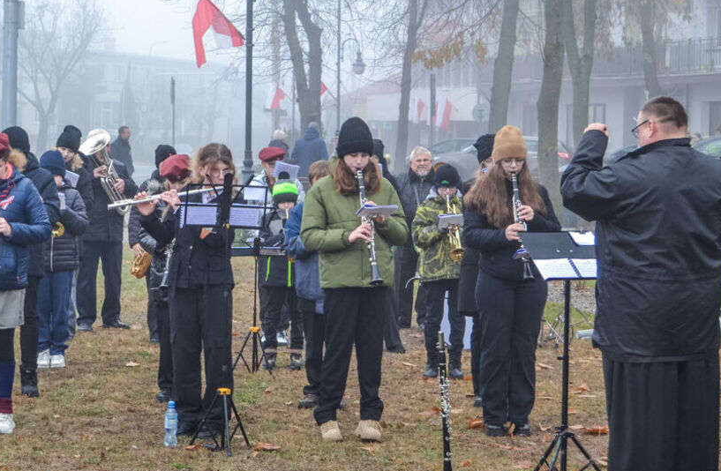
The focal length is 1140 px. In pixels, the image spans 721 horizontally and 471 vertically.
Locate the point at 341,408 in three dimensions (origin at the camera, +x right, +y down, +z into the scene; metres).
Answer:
(-0.15, 1.38, 9.00)

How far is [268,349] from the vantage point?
10.7m

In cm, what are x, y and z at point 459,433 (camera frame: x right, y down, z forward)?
(70, 141, 810)

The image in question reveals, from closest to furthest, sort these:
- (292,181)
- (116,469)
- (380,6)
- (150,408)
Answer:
(116,469) → (150,408) → (292,181) → (380,6)

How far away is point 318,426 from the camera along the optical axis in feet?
27.0

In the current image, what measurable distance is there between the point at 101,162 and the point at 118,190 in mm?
395

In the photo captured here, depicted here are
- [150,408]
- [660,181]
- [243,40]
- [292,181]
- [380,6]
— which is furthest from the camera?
[380,6]

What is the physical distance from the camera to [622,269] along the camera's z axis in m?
5.85

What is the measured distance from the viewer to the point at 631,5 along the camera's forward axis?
107 feet

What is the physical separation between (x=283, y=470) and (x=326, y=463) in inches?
12.8

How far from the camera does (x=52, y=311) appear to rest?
1049 cm

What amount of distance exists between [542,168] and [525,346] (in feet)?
39.4

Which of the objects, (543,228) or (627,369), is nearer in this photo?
(627,369)

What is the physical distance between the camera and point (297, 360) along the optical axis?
1078 cm

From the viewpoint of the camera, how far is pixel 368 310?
25.8 ft

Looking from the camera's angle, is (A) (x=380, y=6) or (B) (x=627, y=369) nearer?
(B) (x=627, y=369)

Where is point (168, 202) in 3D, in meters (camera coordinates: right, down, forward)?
(-1.30, -0.23, 7.71)

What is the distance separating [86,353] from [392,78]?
47857 millimetres

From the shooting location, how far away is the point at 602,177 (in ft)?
19.0

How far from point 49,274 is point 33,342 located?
4.97 ft

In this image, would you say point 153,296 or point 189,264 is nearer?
point 189,264

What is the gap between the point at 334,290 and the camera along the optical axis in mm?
7818

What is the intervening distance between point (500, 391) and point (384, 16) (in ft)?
92.4
